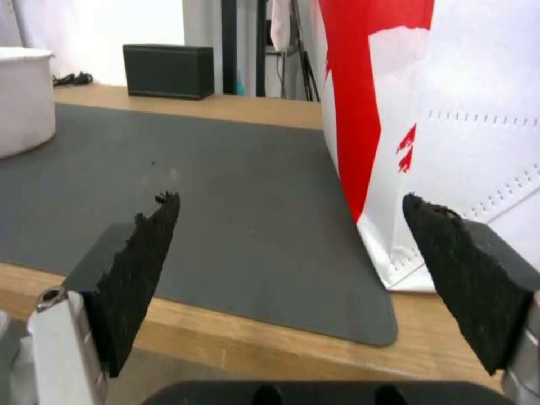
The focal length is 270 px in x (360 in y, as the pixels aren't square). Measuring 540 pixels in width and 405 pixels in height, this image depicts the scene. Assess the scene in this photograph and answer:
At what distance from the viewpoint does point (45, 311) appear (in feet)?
0.221

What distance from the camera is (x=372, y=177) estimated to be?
19.3 cm

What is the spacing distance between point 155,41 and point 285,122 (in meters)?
0.494

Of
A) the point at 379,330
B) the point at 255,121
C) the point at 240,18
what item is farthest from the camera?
the point at 240,18

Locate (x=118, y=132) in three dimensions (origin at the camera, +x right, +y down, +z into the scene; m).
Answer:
(-0.273, -0.093, 0.487)

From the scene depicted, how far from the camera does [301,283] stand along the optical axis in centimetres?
22.4

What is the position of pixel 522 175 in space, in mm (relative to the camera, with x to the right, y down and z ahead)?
(157, -12, 171)

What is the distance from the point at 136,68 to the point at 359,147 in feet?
2.300

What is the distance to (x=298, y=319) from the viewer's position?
196 mm

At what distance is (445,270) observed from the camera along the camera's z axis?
0.102 m

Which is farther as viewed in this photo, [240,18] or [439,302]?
[240,18]

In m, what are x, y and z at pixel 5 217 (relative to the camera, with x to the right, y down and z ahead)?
(-0.269, 0.012, 0.273)

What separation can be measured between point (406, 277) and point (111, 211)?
0.945ft

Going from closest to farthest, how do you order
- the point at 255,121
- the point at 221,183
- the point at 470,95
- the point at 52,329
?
the point at 52,329
the point at 470,95
the point at 221,183
the point at 255,121

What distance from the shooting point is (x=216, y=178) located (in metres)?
0.362

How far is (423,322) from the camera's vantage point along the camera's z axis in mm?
199

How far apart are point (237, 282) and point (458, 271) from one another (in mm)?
159

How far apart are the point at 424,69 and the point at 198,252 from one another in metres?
0.202

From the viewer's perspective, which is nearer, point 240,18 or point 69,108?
point 69,108

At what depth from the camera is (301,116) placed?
645mm

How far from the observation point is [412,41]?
0.161 m

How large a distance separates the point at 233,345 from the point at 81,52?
38.83 inches
